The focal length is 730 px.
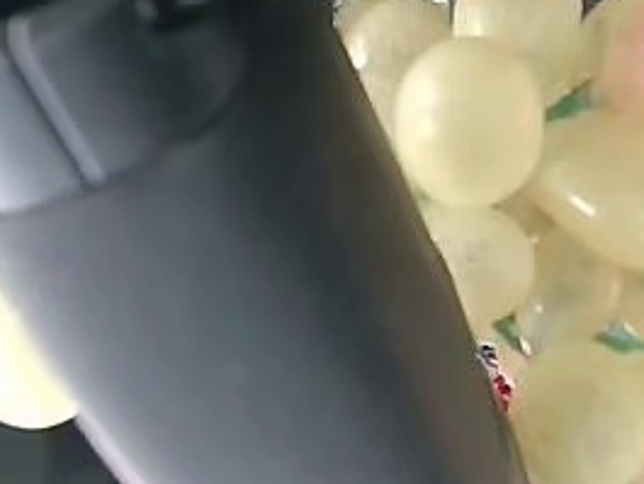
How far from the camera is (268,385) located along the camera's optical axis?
0.208 feet

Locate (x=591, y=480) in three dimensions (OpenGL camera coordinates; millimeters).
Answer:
(32, -28, -90)

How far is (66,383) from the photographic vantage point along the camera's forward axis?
6.6cm

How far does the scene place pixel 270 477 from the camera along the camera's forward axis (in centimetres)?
7.0

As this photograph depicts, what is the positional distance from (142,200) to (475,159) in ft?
0.142

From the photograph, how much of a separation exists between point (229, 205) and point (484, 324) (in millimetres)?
44

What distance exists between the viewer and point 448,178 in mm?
86

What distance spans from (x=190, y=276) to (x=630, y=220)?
5.4cm

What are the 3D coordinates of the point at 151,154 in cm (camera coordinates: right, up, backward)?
(-1.2, 0.6, -5.3)

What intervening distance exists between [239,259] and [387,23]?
64mm

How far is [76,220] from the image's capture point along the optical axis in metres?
0.055

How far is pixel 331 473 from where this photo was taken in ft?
0.231

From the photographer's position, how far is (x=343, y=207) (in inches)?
2.30

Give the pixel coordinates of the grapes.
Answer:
(635, 195)

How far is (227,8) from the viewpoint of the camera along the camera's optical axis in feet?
0.172
